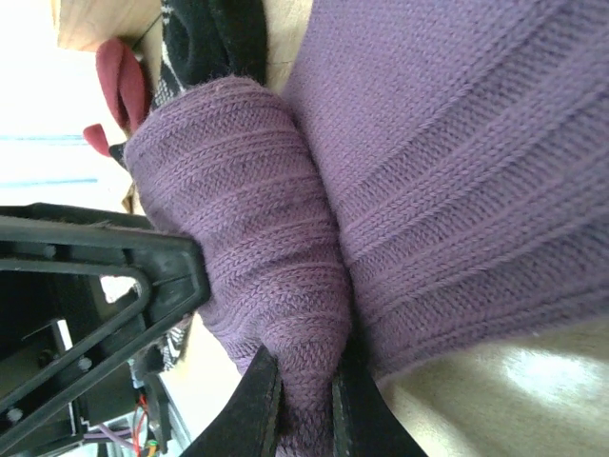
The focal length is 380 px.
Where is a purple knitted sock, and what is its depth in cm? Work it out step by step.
Pixel: (219, 162)
Endpoints: (184, 94), (329, 391)
Span in the image = sqrt((329 - 184)**2 + (391 - 94)**2) = 331 px
Real span ~ 6.7 cm
Distance = focal length * real span / span in the image = 380 * 6.7 / 331 = 7.7 cm
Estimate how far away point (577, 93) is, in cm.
5.0
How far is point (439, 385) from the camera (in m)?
0.09
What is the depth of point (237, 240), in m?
0.08
